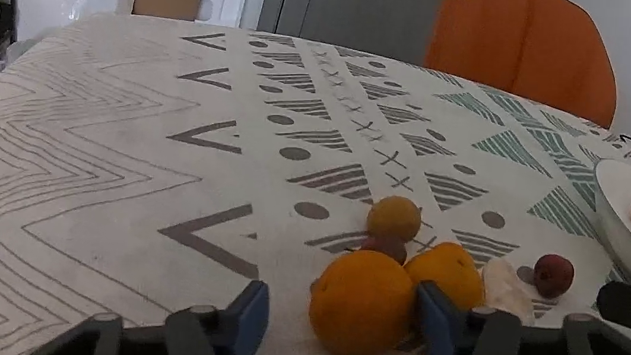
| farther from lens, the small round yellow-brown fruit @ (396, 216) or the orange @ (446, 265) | small round yellow-brown fruit |
